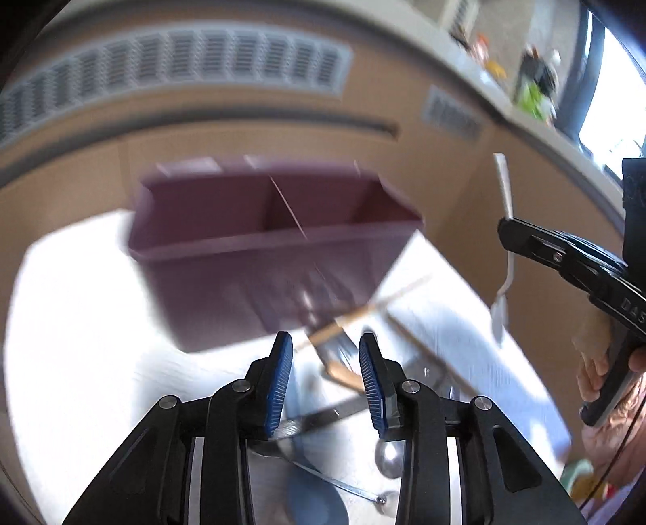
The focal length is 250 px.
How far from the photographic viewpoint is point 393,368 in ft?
0.291

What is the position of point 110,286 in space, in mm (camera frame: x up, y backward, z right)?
(-13, -177, -210)

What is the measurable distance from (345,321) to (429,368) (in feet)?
0.314

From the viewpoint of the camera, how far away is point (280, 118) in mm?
272

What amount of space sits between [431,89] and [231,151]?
1.201 ft

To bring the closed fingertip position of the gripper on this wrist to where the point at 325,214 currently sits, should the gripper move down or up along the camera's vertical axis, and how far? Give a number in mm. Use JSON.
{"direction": "up", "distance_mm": 86}

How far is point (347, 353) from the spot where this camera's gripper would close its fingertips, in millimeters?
85

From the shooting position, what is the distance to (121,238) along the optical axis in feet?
0.716

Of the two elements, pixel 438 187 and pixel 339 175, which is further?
pixel 438 187

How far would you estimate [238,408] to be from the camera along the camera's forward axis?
67 millimetres

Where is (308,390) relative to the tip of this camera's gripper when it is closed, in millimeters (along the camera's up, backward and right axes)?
(-55, -45, -12)

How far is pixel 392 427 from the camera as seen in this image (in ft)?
0.207

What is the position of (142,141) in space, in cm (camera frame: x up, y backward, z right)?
(14.9, -19.4, -20.4)

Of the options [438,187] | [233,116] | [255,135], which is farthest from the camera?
[438,187]

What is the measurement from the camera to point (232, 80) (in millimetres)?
200

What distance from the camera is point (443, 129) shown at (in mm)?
426

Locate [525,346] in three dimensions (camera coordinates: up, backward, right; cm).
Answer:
(-24.5, -60.2, 67.2)

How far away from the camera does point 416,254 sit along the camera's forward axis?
1.088 ft

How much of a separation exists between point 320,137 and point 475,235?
2.076 ft

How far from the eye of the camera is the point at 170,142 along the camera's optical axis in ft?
0.715

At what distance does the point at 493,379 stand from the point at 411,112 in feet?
1.422

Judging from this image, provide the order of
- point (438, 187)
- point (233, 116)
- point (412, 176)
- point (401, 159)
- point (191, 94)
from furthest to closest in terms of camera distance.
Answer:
point (438, 187) → point (412, 176) → point (401, 159) → point (233, 116) → point (191, 94)

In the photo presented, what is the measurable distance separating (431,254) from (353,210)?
18.2 centimetres

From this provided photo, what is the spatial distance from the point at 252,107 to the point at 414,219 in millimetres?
227

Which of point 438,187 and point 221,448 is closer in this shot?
point 221,448

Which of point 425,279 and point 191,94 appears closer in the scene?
point 191,94

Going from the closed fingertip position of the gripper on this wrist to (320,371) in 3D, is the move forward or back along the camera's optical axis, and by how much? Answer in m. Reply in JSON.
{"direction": "forward", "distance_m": 0.058}
